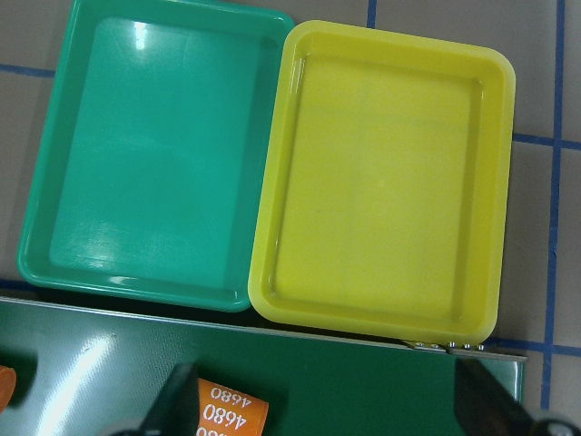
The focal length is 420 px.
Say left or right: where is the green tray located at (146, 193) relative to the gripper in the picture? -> left
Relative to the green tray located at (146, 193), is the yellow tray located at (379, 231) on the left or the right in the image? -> right
